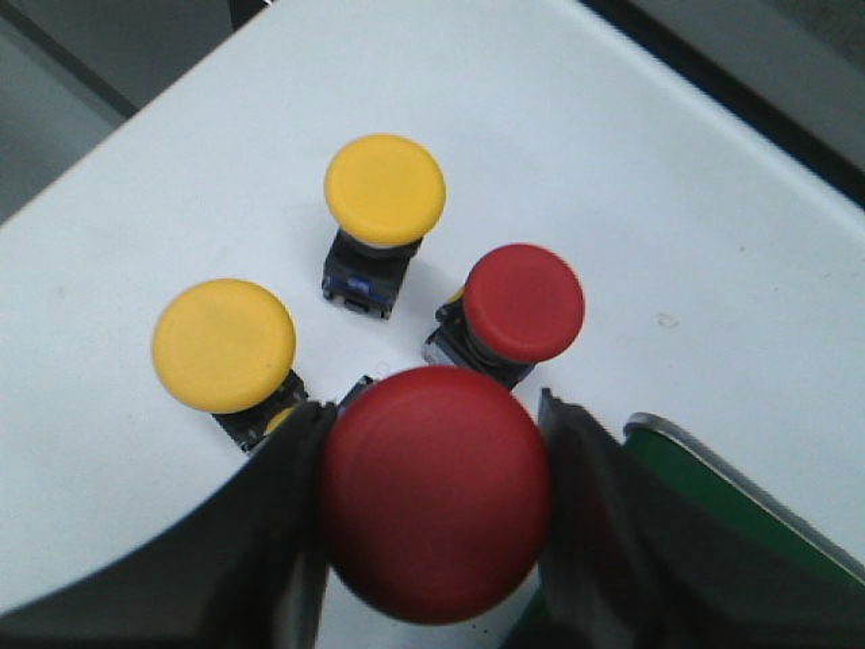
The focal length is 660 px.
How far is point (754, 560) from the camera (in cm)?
7.4
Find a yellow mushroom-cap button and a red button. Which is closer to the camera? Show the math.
Yellow mushroom-cap button: pixel (223, 338), depth ≈ 18.5 cm
Red button: pixel (437, 469), depth ≈ 10.4 cm
Comparison: 10.4 < 18.5
Closer: red button
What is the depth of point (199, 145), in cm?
28.6
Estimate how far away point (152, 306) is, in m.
0.260
